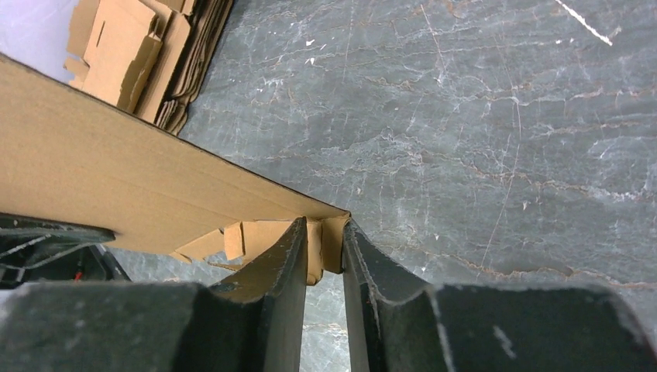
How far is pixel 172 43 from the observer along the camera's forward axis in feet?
1.520

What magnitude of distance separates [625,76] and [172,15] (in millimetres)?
513

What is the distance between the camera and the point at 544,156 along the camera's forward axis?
0.206 m

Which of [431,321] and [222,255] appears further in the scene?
[222,255]

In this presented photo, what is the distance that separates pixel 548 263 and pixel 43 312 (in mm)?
224

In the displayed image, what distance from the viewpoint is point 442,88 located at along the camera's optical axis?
25.6 cm

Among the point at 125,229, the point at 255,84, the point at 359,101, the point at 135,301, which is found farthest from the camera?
the point at 255,84

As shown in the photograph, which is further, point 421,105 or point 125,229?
point 421,105

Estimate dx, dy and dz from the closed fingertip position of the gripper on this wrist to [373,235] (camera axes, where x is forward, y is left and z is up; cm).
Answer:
(10.8, -3.7, -2.0)

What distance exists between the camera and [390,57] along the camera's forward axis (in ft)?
0.957

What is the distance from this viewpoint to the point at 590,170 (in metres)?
0.191

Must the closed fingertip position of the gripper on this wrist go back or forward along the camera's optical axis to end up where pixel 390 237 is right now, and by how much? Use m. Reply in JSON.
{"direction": "forward", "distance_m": 0.099}

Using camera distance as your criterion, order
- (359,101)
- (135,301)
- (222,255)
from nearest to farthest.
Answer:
(135,301) < (359,101) < (222,255)

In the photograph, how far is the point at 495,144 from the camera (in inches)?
8.83

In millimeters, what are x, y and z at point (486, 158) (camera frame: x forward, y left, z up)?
(225, -108, 19)

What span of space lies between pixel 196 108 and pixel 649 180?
455mm

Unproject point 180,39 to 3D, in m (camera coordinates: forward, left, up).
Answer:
(0.438, 0.192, 0.194)

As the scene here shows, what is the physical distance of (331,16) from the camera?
1.139 ft

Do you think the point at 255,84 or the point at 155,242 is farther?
the point at 255,84

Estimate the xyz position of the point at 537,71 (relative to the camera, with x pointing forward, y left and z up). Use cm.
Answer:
(22.1, -14.0, 7.7)

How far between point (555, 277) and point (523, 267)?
1.6cm

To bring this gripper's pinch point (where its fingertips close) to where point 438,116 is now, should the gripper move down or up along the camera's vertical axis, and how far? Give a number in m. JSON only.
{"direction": "up", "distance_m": 0.070}

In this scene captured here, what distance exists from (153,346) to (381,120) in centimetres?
26.6

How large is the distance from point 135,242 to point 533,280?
280 mm

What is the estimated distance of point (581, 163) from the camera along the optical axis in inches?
7.65

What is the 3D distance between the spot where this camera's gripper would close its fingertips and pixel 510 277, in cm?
12.8

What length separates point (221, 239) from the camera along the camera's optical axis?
23.6 centimetres
